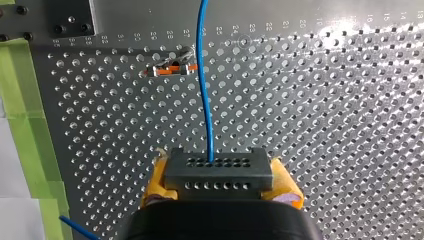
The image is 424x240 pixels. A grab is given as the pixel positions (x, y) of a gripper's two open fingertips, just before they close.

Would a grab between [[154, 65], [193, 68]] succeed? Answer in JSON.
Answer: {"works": false, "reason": "too_narrow"}

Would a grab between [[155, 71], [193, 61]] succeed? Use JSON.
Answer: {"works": false, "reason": "too_narrow"}

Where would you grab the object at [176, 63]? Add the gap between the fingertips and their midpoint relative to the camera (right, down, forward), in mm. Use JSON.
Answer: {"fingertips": [[170, 46], [177, 86]], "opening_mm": 32, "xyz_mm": [-32, -51, 247]}

